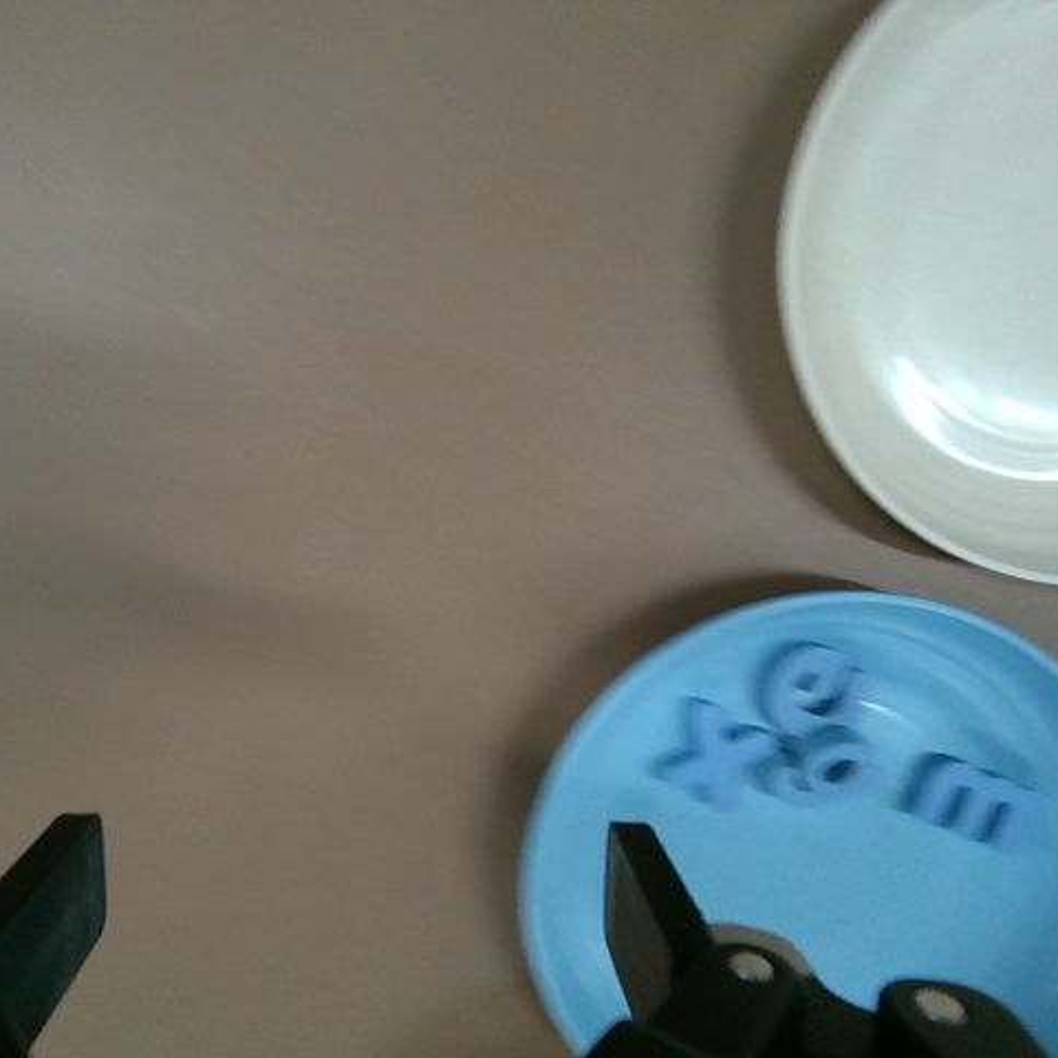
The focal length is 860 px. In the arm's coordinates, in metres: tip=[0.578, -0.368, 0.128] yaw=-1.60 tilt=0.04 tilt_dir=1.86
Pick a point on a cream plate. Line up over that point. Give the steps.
Cream plate: at (944, 221)
Spot straight below the gripper: (396, 679)
Offset right in the image ~ 0.176 m
Offset up in the image ~ 0.146 m
Image right, in the arm's axes = (cos(yaw), sin(yaw)) = (cos(-1.60), sin(-1.60)) = (-0.029, -1.000)
Image up, in the arm's axes = (-sin(yaw), cos(yaw)) = (1.000, -0.029)
Move = offset right * image right + offset up * image up = 0.176 * (-0.029, -1.000) + 0.146 * (1.000, -0.029) = (0.141, -0.180) m
Goal = tip + move = (0.578, -0.368) + (0.141, -0.180) = (0.719, -0.548) m
Length of the move = sqrt(0.141**2 + (-0.180)**2) = 0.229 m
Lined up to begin with (within 0.02 m)? 0.229 >= 0.02, so no
